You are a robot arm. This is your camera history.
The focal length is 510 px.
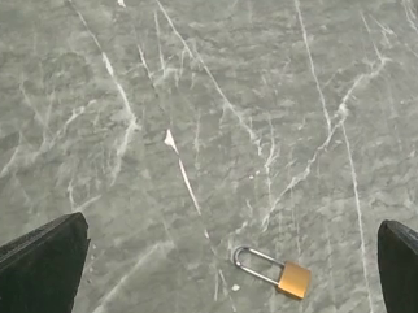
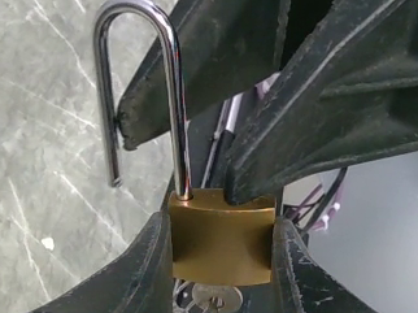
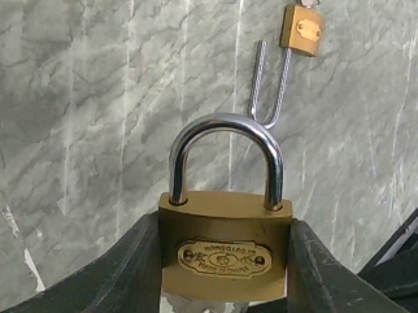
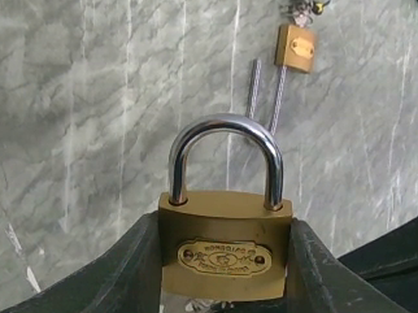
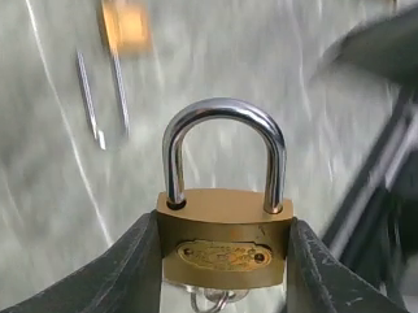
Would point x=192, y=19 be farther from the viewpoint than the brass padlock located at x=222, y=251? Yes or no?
Yes.

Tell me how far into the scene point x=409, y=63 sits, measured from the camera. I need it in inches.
The distance from the camera to point x=409, y=63 comes out to 6.4 inches.

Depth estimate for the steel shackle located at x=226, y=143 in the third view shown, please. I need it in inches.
The z-distance from the camera to the steel shackle located at x=226, y=143 in the third view shown is 11.8 inches.

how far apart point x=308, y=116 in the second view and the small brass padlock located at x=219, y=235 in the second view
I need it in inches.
The 3D distance between point x=308, y=116 in the second view and the small brass padlock located at x=219, y=235 in the second view comes to 1.5 inches.

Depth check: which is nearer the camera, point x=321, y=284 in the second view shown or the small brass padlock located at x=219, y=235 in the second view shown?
Of point x=321, y=284 in the second view shown and the small brass padlock located at x=219, y=235 in the second view shown, the one in front from the camera's view is point x=321, y=284 in the second view shown.

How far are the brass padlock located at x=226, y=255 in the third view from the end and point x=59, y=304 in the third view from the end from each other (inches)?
The brass padlock located at x=226, y=255 in the third view from the end and point x=59, y=304 in the third view from the end are 2.6 inches apart.

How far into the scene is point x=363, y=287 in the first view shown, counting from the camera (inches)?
The image puts point x=363, y=287 in the first view shown at a depth of 19.3 inches.

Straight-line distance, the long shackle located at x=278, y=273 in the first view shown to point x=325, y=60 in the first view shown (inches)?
A straight line from the long shackle located at x=278, y=273 in the first view shown to point x=325, y=60 in the first view shown would be 12.5 inches long.

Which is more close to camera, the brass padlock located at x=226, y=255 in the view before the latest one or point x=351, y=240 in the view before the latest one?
In the depth comparison of the brass padlock located at x=226, y=255 in the view before the latest one and point x=351, y=240 in the view before the latest one, the closer one is the brass padlock located at x=226, y=255 in the view before the latest one.

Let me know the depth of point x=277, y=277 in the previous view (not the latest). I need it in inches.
The z-distance from the camera to point x=277, y=277 in the previous view (not the latest) is 5.7 inches.

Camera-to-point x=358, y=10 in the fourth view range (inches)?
Judging by eye, point x=358, y=10 in the fourth view is 15.3 inches from the camera.

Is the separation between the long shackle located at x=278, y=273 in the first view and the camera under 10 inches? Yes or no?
No.

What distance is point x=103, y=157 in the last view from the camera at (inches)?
The camera sees point x=103, y=157 in the last view at a depth of 11.6 inches.

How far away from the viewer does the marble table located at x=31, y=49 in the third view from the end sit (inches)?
The marble table located at x=31, y=49 in the third view from the end sits 8.3 inches from the camera.

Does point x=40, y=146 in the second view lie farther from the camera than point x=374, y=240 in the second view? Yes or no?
No.

